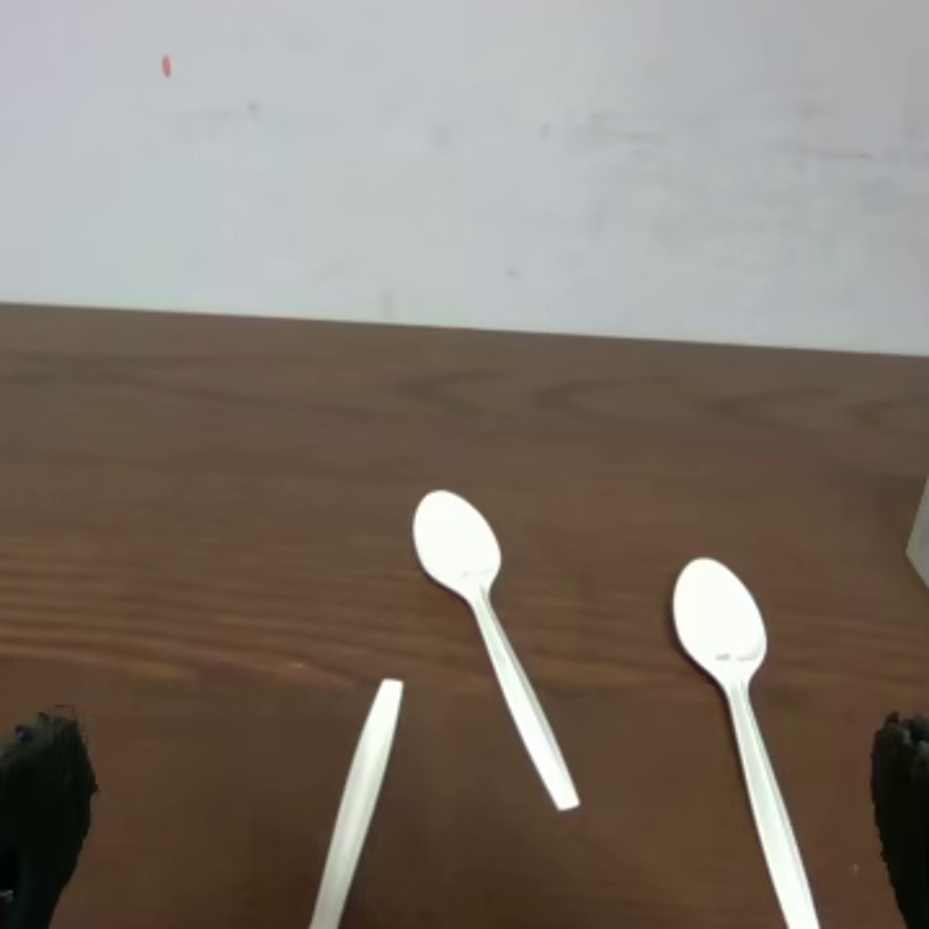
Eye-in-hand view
The remaining forward travel before the fingers are even with the spoon seen at (716, 615) is 22.0 cm.
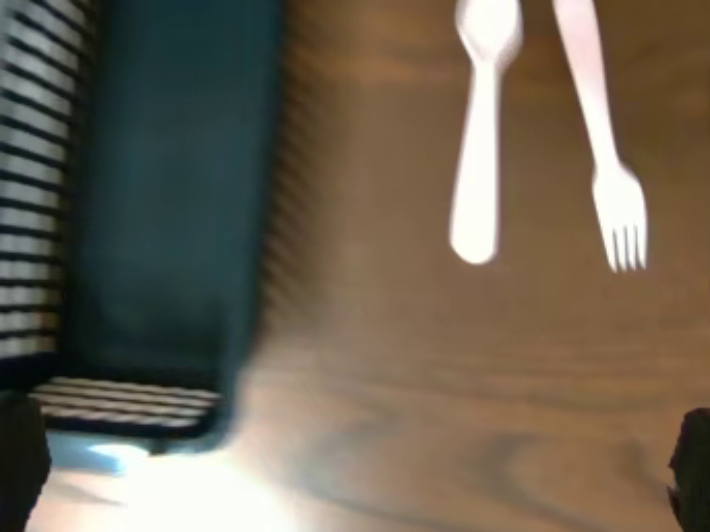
The remaining forward travel before the fingers are even with the spoon seen at (487, 1) is 32.0 cm.
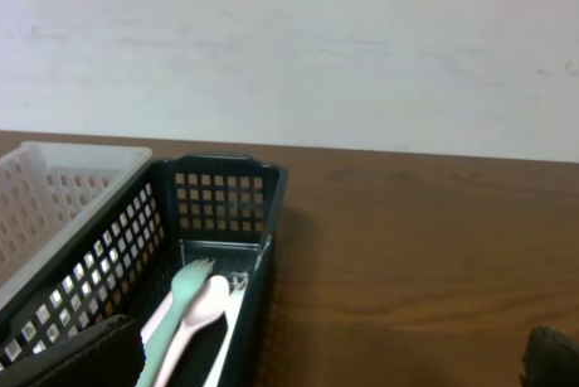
The remaining forward travel before the fingers are even with the white basket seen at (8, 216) is 23.1 cm.
